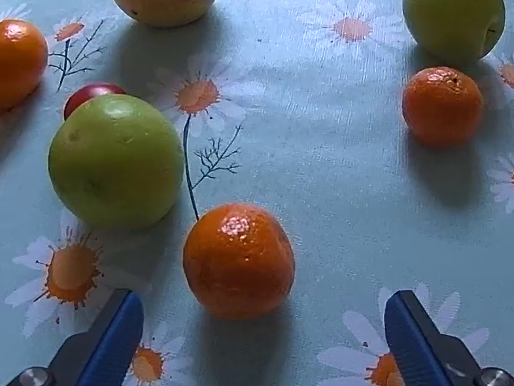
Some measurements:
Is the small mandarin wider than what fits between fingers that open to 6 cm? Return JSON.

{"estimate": false}

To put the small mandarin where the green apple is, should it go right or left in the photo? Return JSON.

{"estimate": "left"}

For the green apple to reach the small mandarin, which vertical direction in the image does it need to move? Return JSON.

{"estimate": "down"}

